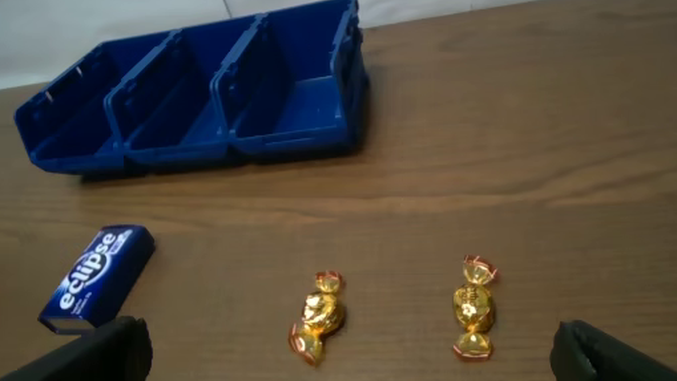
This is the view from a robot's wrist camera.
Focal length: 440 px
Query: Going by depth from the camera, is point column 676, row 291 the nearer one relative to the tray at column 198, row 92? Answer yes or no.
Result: Yes
